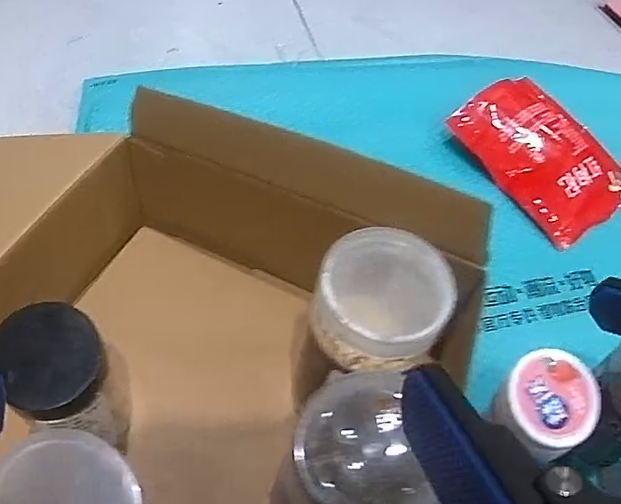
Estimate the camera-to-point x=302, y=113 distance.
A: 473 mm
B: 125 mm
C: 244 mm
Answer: A: 473 mm
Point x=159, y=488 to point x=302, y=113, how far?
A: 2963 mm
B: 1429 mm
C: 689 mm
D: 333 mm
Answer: D: 333 mm
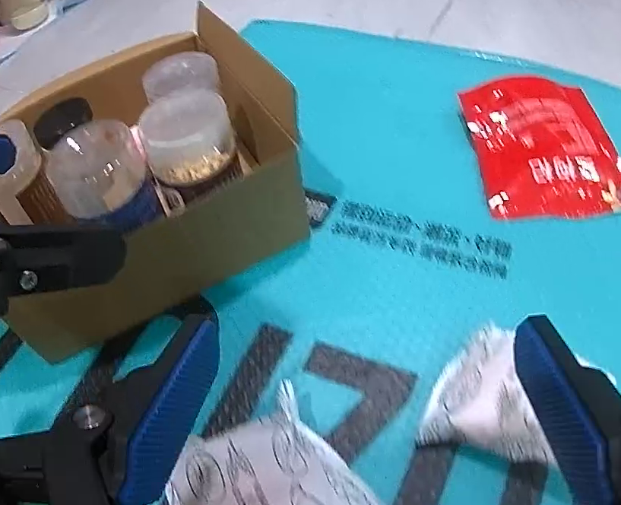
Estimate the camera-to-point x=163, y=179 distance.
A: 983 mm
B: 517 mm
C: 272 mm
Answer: C: 272 mm
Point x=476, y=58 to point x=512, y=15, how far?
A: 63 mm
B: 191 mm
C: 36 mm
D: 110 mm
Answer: B: 191 mm
